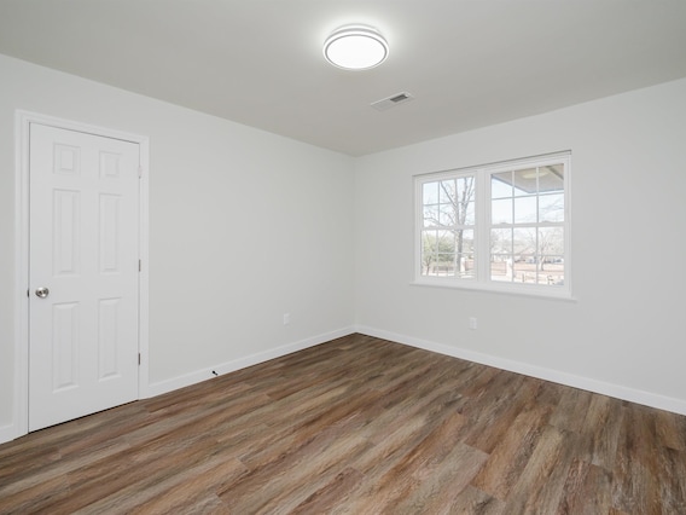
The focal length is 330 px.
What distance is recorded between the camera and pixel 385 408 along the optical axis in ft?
8.89

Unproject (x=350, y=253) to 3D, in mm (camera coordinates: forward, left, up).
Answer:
(4932, -126, 65)

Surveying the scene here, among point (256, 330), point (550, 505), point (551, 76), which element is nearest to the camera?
point (550, 505)

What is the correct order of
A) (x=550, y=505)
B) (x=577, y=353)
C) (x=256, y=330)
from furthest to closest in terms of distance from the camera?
(x=256, y=330), (x=577, y=353), (x=550, y=505)

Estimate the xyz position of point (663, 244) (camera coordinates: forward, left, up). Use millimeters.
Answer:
(2592, -2605, 103)

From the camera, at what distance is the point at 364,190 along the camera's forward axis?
191 inches

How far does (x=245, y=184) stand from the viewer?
3642 mm

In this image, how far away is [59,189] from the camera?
2546 mm

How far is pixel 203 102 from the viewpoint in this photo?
9.93 ft

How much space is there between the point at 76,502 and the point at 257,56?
9.31 ft

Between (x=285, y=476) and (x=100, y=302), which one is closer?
(x=285, y=476)

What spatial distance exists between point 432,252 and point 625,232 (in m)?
1.97

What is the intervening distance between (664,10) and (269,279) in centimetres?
377

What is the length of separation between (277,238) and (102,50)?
2.24 m

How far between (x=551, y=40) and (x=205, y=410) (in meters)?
3.65

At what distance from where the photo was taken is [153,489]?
1.85 meters

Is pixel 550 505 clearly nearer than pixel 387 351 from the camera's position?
Yes

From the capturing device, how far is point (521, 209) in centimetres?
348

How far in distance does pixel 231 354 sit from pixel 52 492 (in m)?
1.77

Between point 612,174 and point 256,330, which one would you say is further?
point 256,330

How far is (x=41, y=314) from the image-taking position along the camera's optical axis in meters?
2.49

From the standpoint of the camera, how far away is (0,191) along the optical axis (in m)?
2.32

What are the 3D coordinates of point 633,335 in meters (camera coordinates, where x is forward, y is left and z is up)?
(2.73, -2.48, -0.66)
